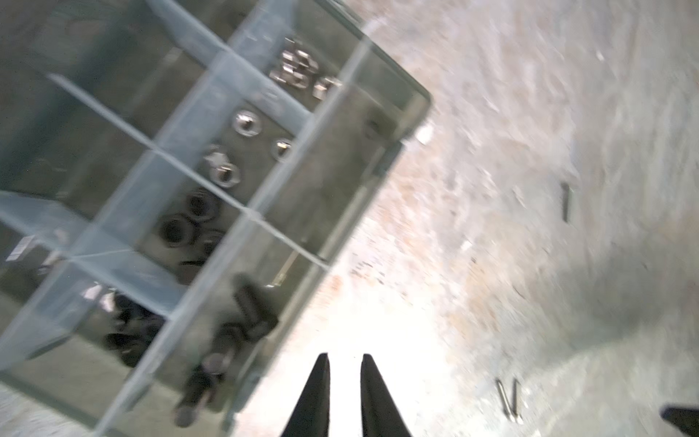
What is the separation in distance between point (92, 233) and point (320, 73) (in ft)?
0.640

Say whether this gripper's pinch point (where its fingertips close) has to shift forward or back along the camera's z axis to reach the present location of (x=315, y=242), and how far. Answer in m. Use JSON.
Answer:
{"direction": "forward", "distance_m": 0.119}

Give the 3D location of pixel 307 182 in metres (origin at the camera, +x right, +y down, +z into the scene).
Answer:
(-0.034, -0.031, 0.214)

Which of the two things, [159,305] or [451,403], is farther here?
[451,403]

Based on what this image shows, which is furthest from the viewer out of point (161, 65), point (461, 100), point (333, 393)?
point (461, 100)

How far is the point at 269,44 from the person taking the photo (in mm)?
185

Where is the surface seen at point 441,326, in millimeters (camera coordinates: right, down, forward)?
(94, 98, 241)

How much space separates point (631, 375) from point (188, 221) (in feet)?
1.574

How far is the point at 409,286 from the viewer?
236 mm

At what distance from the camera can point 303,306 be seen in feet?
0.690

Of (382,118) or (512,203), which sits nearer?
(382,118)

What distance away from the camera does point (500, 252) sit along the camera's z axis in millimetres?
252

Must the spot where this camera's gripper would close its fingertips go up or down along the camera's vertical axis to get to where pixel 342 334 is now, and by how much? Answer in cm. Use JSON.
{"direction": "down", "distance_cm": 4.8}

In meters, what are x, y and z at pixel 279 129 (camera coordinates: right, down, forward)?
(-0.057, -0.072, 0.209)

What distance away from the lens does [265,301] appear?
0.204 metres

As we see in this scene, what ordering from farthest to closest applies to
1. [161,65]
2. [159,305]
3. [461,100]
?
[461,100] > [161,65] > [159,305]

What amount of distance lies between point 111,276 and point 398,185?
0.218 m

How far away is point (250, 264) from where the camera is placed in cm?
20.3

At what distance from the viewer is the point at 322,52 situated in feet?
0.715

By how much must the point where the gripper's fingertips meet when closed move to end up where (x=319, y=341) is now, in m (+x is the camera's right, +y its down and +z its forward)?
(-0.025, 0.052, 0.128)

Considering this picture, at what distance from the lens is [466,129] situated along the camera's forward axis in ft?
0.810

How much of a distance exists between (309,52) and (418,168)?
0.140 m

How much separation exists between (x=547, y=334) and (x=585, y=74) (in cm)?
27.2

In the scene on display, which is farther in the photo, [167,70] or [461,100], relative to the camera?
[461,100]

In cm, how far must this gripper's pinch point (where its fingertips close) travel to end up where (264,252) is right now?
13.2

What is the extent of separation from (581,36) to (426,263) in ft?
0.980

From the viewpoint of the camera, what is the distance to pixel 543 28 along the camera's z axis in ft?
0.868
